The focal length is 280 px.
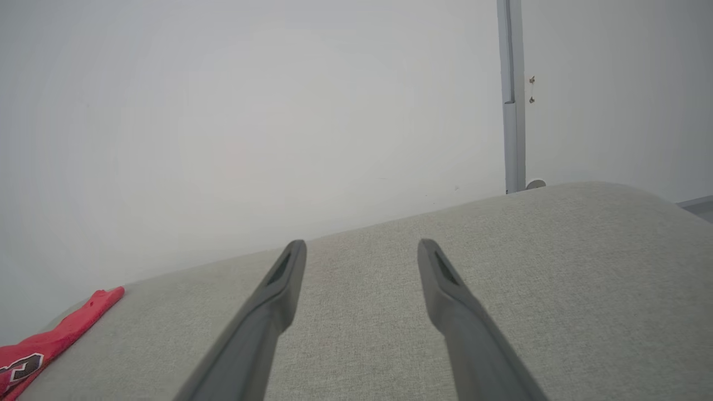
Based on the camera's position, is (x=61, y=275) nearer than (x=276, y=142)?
No

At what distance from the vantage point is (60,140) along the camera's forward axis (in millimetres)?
568

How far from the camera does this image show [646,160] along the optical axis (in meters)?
0.593

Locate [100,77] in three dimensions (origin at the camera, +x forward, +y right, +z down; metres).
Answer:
(0.514, -0.495, -0.238)

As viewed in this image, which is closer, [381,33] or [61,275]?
[381,33]

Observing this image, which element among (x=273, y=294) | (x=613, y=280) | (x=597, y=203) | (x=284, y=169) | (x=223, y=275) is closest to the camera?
(x=273, y=294)

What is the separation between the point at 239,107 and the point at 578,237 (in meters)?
0.572

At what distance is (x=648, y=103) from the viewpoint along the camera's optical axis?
0.543m

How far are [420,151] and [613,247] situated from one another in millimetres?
349

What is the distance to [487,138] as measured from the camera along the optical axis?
0.550 meters

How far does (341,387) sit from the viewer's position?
23.3 cm

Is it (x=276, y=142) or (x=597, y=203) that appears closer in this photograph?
(x=597, y=203)

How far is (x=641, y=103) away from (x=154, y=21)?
963 millimetres

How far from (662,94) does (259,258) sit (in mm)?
863

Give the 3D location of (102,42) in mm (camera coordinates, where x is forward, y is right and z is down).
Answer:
(487, -470, -293)

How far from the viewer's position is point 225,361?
63 mm

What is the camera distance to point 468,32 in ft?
1.560

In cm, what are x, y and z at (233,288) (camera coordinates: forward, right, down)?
(40.8, -18.2, 13.3)

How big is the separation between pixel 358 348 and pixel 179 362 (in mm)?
214

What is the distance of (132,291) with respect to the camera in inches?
20.19

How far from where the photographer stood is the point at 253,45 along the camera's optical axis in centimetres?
48.9

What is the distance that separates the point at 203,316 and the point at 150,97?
0.437m

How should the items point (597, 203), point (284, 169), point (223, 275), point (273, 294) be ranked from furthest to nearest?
point (284, 169)
point (223, 275)
point (597, 203)
point (273, 294)
